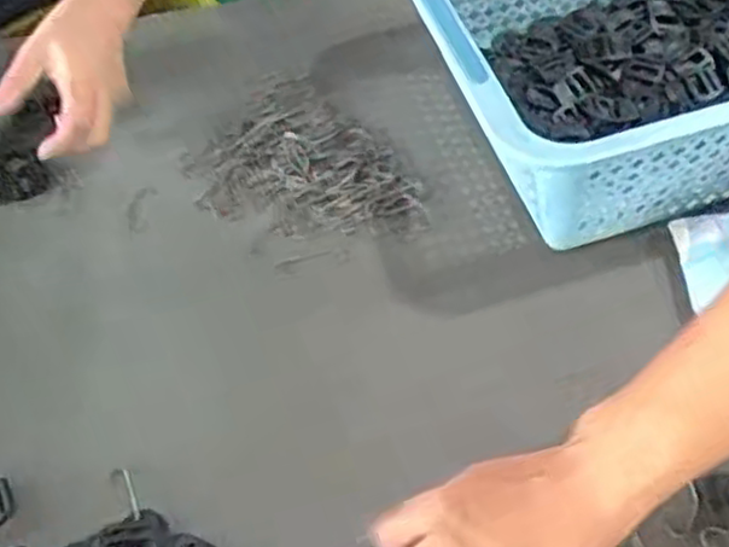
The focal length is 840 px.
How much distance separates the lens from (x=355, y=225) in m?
0.593

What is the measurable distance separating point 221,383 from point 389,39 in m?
0.348

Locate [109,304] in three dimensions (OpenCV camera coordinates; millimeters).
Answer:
(-169, 21, 569)

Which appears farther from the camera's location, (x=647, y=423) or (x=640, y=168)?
(x=640, y=168)

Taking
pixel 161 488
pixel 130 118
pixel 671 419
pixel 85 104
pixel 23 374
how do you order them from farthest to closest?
pixel 130 118, pixel 85 104, pixel 23 374, pixel 161 488, pixel 671 419

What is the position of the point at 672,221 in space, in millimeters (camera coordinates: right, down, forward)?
(207, -35, 551)

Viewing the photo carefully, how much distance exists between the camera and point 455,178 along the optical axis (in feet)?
2.010

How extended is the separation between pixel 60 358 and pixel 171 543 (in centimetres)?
15.4

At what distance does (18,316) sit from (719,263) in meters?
0.455

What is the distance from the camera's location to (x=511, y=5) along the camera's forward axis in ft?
2.255

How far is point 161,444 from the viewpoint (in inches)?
19.63

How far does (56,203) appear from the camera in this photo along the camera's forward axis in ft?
2.117

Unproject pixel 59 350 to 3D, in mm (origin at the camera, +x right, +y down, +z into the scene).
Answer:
(-194, 49, 551)

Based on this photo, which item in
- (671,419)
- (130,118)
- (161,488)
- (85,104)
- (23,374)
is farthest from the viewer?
(130,118)

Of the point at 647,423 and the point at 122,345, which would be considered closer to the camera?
the point at 647,423

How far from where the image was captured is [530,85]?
2.119ft

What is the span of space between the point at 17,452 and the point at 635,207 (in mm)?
403

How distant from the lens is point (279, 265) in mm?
574

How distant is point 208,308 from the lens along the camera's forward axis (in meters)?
0.551

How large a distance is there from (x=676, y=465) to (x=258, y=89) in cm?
47.6

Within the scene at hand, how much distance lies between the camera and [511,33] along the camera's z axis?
2.286 feet

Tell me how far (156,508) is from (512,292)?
0.253 m

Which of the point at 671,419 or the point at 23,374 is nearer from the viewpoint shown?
the point at 671,419
